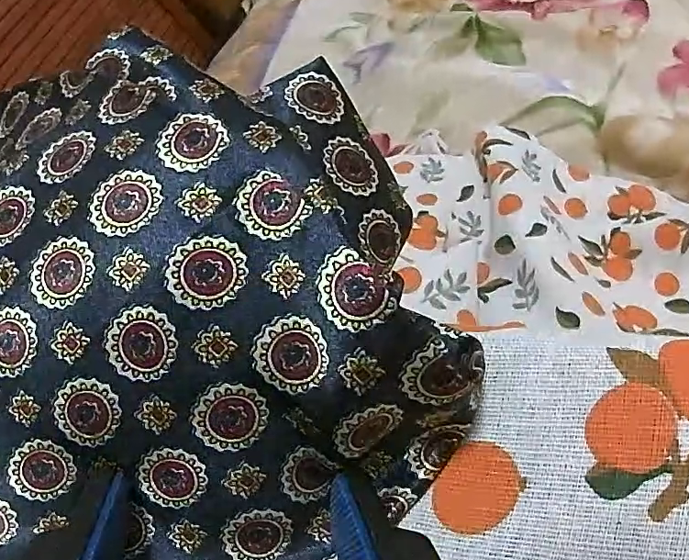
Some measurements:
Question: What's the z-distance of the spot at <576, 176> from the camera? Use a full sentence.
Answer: As far as I can tell, the spot at <576, 176> is 17.3 inches from the camera.

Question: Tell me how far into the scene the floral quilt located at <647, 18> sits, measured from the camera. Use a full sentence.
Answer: The distance between the camera and the floral quilt located at <647, 18> comes out to 20.8 inches.

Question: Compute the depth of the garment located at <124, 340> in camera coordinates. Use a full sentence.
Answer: The garment located at <124, 340> lies at roughly 4.4 inches from the camera.

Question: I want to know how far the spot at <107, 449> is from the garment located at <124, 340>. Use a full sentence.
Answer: Measured point to point, the spot at <107, 449> and the garment located at <124, 340> are 0.9 inches apart.

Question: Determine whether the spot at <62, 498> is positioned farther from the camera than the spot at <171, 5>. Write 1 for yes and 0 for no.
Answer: 0

